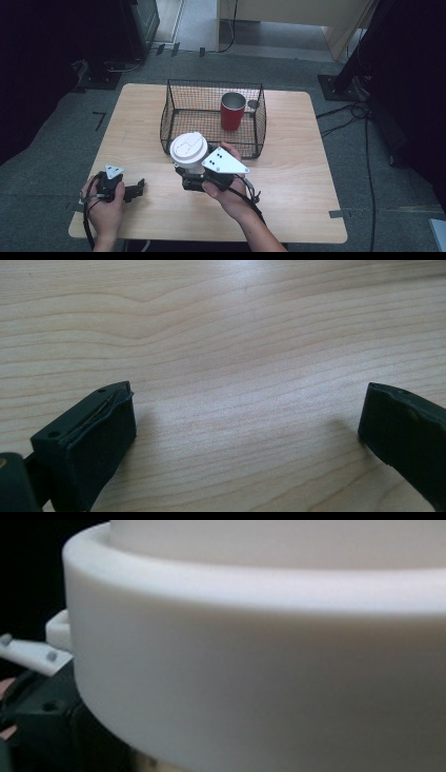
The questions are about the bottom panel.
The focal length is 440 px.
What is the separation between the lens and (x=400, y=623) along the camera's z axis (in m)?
0.043

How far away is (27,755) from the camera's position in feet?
0.257

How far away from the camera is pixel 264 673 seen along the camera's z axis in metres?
0.048

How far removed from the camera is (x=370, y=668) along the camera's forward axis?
0.148 feet

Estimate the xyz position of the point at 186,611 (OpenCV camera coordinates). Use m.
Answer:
(-0.004, -0.004, 0.049)

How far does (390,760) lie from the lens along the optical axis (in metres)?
0.049

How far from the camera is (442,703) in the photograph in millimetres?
46

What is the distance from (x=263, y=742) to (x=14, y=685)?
0.256 metres

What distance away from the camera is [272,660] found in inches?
1.86

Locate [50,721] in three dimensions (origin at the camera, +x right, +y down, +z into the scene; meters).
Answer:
(-0.027, 0.012, 0.075)

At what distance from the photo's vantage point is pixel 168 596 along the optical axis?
0.050 m

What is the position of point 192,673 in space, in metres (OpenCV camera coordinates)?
(-0.003, 0.003, 0.052)

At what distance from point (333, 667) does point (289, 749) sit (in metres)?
0.012

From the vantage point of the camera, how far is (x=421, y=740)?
4.8 cm
